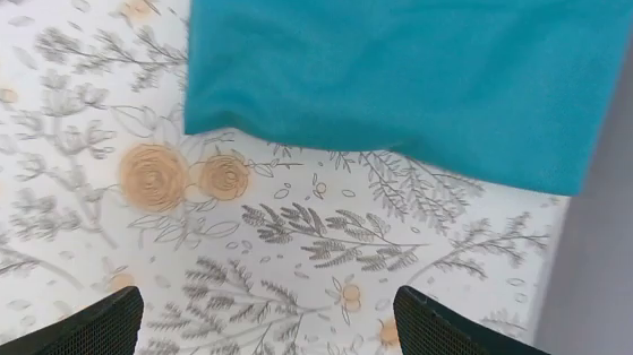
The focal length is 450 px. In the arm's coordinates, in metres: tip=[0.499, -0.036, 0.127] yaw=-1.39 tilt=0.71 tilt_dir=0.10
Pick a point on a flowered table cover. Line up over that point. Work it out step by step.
Flowered table cover: pixel (62, 190)
Going straight down, the gripper lands at: (257, 238)
Error right in the picture ≈ -0.111 m
Error up in the picture ≈ 0.029 m
Picture right, in the arm's axes = (cos(yaw), sin(yaw)) = (cos(-1.39), sin(-1.39)) = (0.180, -0.984)
Picture up, in the arm's axes = (-sin(yaw), cos(yaw)) = (0.984, 0.180)
Move = error right × picture right + error up × picture up = -0.111 × (0.180, -0.984) + 0.029 × (0.984, 0.180) = (0.009, 0.114) m
Target = tip + move = (0.499, -0.036) + (0.009, 0.114) = (0.508, 0.078) m
Length of the move = √(0.009² + 0.114²) = 0.114 m
Lined up before the move (within 0.02 m)? 0.114 ≥ 0.02, so no
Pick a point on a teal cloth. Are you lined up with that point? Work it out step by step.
Teal cloth: pixel (470, 68)
Going straight down, the gripper lands at: (257, 238)
Error right in the picture ≈ 0.112 m
Error up in the picture ≈ 0.093 m
Picture right, in the arm's axes = (cos(yaw), sin(yaw)) = (cos(-1.39), sin(-1.39)) = (0.180, -0.984)
Picture up, in the arm's axes = (-sin(yaw), cos(yaw)) = (0.984, 0.180)
Move = error right × picture right + error up × picture up = 0.112 × (0.180, -0.984) + 0.093 × (0.984, 0.180) = (0.112, -0.093) m
Target = tip + move = (0.499, -0.036) + (0.112, -0.093) = (0.611, -0.129) m
Length of the move = √(0.112² + (-0.093)²) = 0.146 m
Lined up (within 0.02 m)? 0.146 ≥ 0.02, so no
